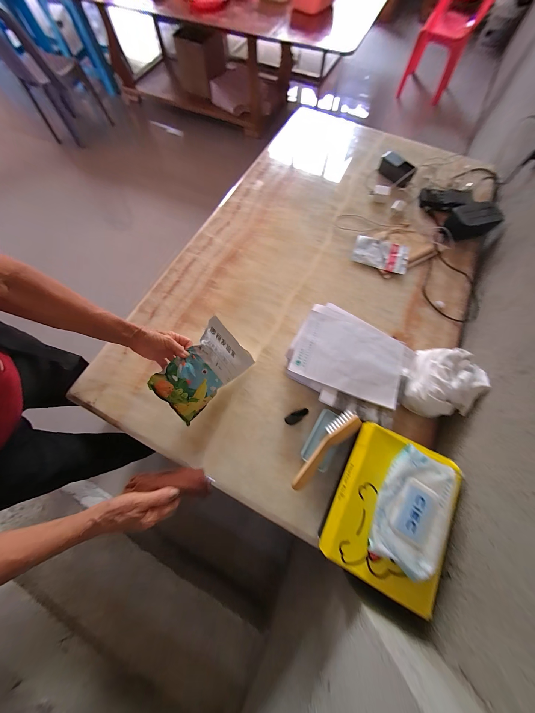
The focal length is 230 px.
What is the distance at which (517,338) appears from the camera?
1.604 ft

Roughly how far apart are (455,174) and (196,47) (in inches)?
71.28

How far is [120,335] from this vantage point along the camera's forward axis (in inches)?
16.59

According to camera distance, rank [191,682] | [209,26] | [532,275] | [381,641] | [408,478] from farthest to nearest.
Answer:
[209,26]
[191,682]
[532,275]
[408,478]
[381,641]

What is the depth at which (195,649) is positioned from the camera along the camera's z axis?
2.153ft

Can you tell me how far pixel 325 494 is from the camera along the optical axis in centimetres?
50.3

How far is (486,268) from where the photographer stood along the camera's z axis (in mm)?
717

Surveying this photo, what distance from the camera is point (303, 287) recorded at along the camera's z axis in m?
0.702

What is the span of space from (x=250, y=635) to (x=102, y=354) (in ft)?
3.029

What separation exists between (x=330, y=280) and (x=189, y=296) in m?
0.435

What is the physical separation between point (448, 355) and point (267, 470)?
511 millimetres

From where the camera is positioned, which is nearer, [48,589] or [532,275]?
[532,275]

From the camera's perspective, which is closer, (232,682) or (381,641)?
(381,641)

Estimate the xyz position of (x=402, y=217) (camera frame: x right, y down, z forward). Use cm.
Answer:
(47.0, -48.4, 79.4)

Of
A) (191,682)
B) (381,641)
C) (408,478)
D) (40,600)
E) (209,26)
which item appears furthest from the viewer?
(209,26)

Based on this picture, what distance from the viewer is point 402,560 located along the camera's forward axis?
37.7cm

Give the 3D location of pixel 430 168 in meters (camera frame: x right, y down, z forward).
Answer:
(0.633, -0.730, 0.888)

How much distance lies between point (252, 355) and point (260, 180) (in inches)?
28.17

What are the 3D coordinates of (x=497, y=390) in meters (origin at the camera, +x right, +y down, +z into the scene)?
(0.488, 0.071, 0.484)

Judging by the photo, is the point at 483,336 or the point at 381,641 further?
the point at 483,336

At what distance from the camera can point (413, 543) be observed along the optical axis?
1.270 feet

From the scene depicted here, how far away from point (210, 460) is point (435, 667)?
0.471m

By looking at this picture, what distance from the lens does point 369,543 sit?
0.396m
